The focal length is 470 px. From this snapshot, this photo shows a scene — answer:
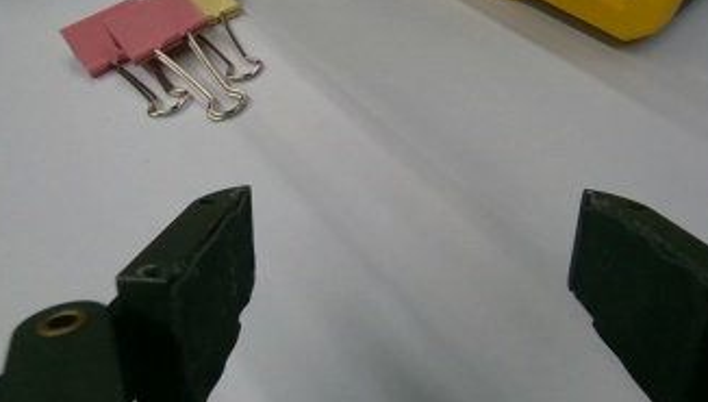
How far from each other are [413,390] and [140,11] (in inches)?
8.46

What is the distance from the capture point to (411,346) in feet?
0.515

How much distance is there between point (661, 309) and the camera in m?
0.074

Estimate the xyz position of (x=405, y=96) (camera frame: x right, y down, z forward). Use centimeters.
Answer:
(2.4, -4.9, 22.1)

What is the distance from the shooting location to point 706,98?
20.6cm

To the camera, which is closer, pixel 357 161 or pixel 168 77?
pixel 357 161

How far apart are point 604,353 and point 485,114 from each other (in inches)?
4.28

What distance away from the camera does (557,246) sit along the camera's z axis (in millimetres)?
172

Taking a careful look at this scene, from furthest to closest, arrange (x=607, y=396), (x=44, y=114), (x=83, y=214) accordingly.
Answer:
(x=44, y=114) → (x=83, y=214) → (x=607, y=396)

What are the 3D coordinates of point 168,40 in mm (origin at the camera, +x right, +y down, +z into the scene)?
(-91, -79, 231)

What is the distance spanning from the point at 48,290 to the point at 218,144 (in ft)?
0.280

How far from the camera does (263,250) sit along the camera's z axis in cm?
18.1

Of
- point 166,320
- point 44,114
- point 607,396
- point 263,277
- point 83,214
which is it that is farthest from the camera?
point 44,114

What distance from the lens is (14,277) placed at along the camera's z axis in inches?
7.19

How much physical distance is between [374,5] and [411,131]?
0.320 feet

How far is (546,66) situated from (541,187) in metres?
0.074

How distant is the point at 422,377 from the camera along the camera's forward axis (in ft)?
0.497

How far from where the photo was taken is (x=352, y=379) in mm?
153

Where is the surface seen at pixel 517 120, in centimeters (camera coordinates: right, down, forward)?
(7.3, -3.6, 20.7)

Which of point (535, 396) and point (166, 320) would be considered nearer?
point (166, 320)

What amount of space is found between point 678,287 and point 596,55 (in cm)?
19.2

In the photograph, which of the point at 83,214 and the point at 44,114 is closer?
the point at 83,214

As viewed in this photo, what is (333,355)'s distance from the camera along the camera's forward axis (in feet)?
0.516
